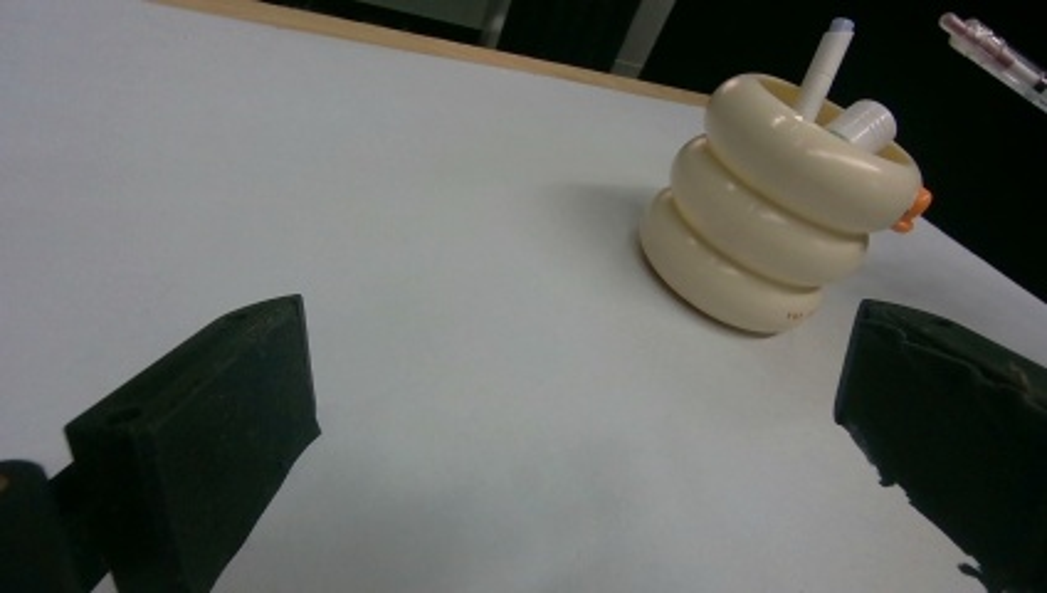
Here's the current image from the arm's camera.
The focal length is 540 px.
depth to the cream ringed pen holder seen at x=774, y=206	23 centimeters
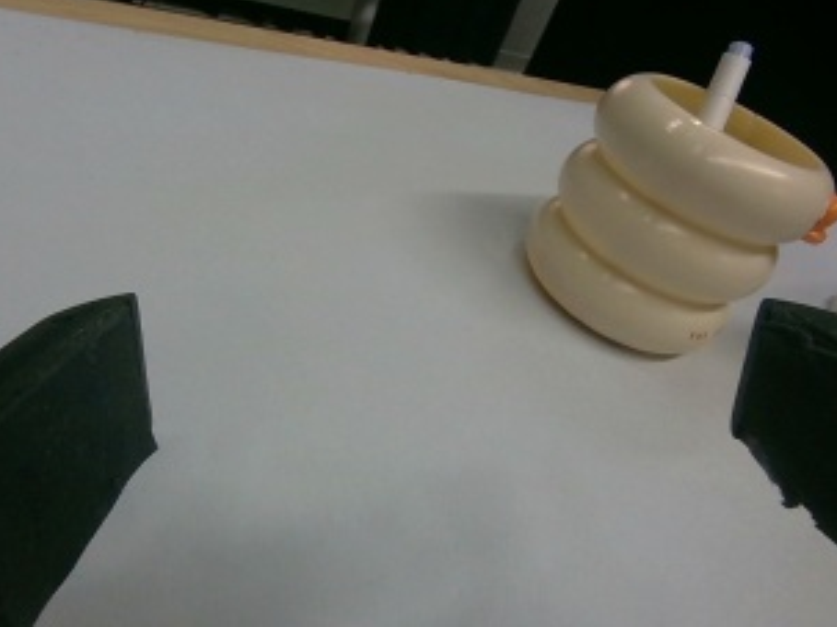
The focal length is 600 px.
depth to the holder seen at x=675, y=219	24 centimeters
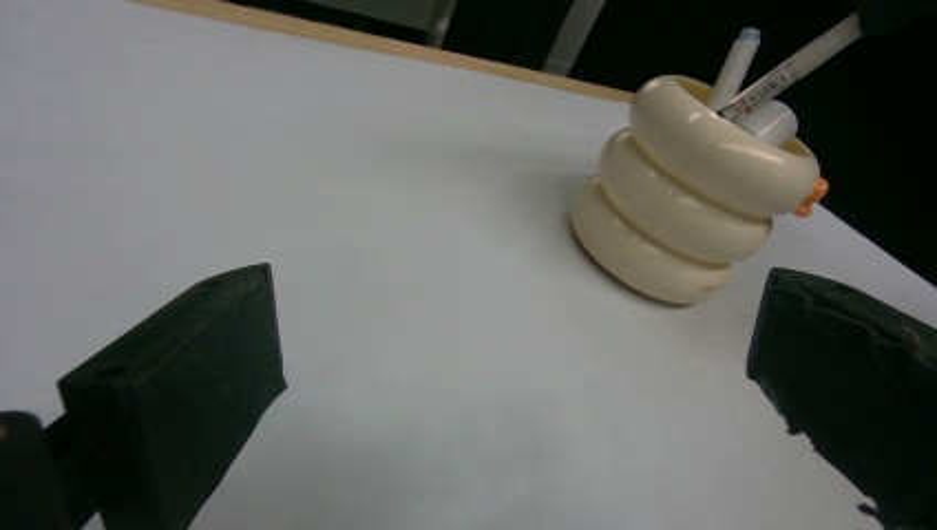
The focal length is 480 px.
depth to the holder seen at x=683, y=208	24 centimeters
